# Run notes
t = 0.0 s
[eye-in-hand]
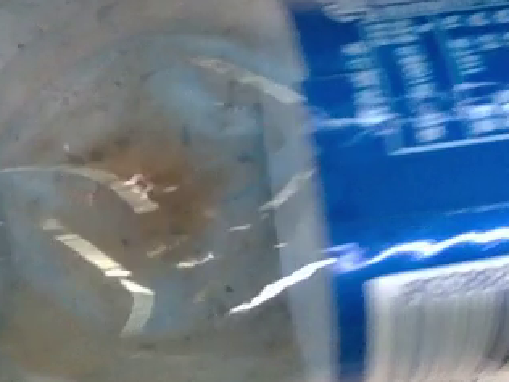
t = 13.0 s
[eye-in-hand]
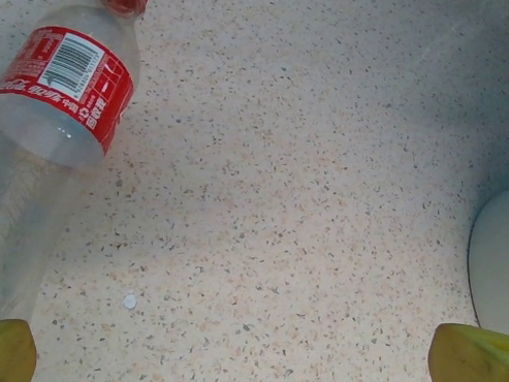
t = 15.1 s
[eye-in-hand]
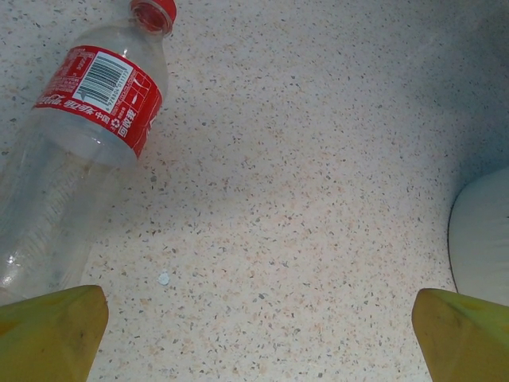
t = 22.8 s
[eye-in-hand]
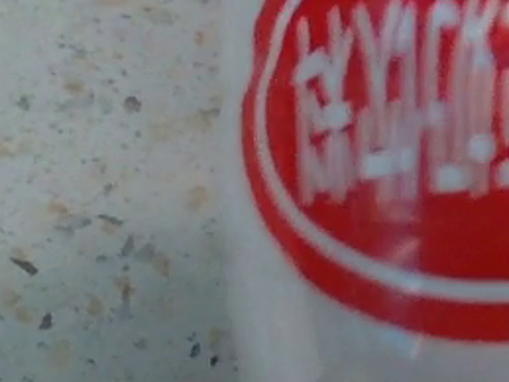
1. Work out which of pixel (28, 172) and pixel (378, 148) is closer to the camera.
That's pixel (378, 148).
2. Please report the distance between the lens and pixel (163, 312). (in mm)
The camera is 101 millimetres from pixel (163, 312).
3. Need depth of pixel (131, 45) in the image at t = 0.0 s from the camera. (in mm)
Close to 74 millimetres.
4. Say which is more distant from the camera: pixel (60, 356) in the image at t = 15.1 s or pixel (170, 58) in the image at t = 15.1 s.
Pixel (170, 58) in the image at t = 15.1 s, I'd say.
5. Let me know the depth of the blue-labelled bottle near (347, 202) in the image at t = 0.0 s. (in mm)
It's about 65 millimetres away.
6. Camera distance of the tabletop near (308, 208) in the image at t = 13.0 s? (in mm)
296 millimetres, roughly.
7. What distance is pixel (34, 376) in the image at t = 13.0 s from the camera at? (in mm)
Pixel (34, 376) in the image at t = 13.0 s sits about 188 millimetres away.
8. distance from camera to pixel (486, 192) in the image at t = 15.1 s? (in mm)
I'd say 306 millimetres.
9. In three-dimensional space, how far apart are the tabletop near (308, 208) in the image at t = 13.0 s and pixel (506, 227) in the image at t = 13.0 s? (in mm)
I get 172 millimetres.
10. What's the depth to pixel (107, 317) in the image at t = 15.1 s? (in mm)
96 millimetres from the camera.
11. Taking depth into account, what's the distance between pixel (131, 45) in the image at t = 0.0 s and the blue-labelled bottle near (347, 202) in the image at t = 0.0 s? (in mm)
It comes to 32 millimetres.
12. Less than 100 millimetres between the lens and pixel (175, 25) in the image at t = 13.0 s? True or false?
false
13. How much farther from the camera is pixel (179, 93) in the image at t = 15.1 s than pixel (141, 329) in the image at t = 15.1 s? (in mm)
Around 57 millimetres, I think.
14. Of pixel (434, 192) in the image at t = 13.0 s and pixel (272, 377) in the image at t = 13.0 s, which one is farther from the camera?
That would be pixel (434, 192) in the image at t = 13.0 s.
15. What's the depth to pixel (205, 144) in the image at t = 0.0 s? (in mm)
It's about 68 millimetres away.
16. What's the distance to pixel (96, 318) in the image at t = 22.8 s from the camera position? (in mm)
It's about 101 millimetres away.
